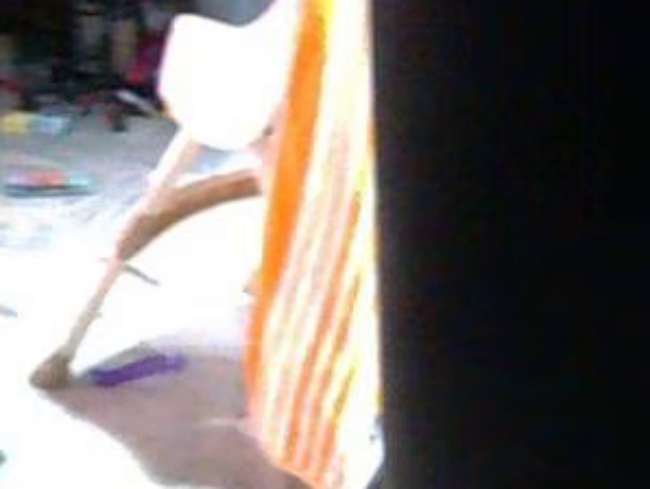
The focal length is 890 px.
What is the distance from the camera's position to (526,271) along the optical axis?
62 mm

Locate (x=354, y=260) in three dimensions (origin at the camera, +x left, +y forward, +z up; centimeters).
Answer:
(-4.1, 118.1, -2.2)

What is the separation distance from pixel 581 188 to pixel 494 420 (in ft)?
0.062

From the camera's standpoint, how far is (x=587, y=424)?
6.3 cm

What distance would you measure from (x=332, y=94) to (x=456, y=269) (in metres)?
1.087

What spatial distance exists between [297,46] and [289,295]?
0.324 meters

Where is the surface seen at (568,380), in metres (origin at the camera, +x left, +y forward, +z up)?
(-0.018, 0.063, -0.010)

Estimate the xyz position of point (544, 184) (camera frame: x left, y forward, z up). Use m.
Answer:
(-0.015, 0.060, 0.004)

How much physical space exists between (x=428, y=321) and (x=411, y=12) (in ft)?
0.073

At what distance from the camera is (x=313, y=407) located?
1230mm

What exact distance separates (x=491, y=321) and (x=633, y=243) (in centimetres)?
1.2

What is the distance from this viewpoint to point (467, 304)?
6.4cm

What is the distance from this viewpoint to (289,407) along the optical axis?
4.105 ft

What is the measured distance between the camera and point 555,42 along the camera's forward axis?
0.193ft

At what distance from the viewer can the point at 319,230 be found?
1178 mm

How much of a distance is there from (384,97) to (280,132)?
3.710ft

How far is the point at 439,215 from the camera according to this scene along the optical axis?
2.49 inches

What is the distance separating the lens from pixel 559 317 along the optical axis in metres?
0.062
